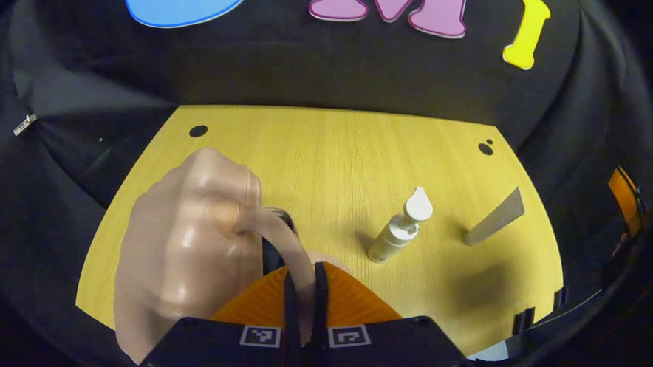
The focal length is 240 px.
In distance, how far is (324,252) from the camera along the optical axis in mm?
399

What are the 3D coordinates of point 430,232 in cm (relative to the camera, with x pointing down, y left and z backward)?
(11.5, -20.6, -43.6)

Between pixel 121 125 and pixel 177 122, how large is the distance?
230 mm

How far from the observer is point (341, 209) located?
461mm

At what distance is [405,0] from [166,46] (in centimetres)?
53.4

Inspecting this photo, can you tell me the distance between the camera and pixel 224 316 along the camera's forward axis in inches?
3.14

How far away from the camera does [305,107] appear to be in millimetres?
652

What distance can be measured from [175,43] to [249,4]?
20.5 centimetres

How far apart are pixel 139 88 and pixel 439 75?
0.822m

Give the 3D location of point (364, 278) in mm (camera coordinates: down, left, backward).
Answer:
(184, -65, -372)

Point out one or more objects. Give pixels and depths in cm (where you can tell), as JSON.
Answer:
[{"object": "white pump bottle", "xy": [399, 226], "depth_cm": 30.0}, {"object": "curved suitcase handle", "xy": [287, 247]}, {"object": "pale flat tube", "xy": [496, 217], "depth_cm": 32.6}, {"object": "wooden worktop", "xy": [337, 154], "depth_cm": 55.1}]

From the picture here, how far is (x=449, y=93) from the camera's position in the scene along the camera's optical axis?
1.805 ft

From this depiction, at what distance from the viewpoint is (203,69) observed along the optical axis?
18.02 inches

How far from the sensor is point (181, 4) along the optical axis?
0.266 m

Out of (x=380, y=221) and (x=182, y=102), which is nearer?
(x=380, y=221)

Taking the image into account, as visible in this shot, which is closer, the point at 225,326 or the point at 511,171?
the point at 225,326

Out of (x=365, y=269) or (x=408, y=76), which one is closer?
(x=365, y=269)

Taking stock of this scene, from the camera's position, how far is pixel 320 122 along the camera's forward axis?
0.620 m
